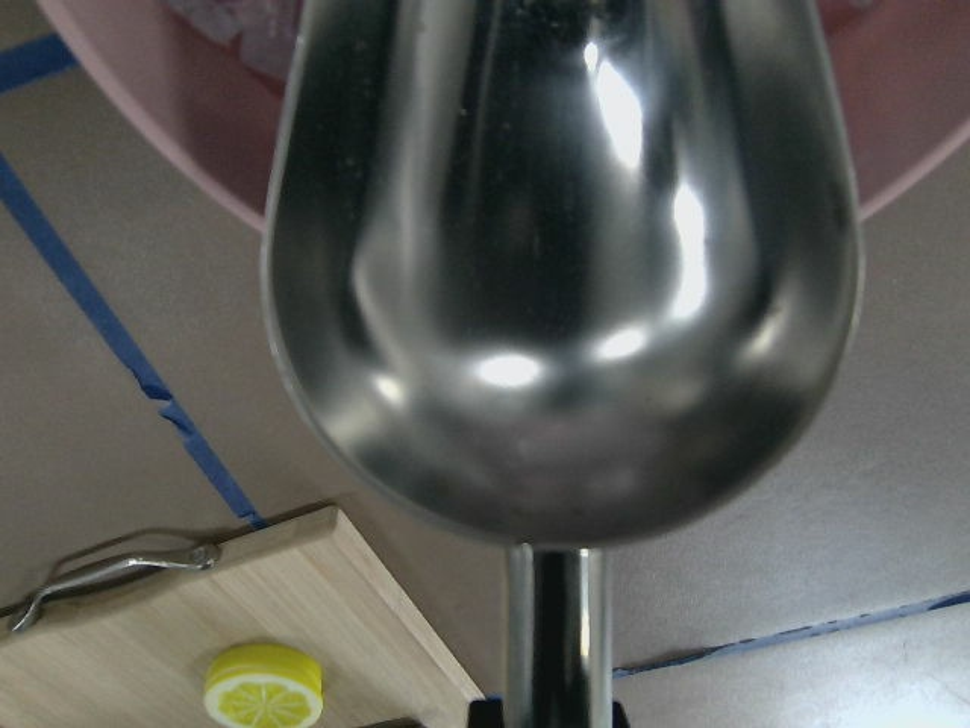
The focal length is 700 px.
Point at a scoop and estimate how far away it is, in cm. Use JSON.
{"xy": [561, 254], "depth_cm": 10.6}
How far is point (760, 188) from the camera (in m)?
0.11
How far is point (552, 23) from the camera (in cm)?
10.5
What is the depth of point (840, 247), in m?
0.12
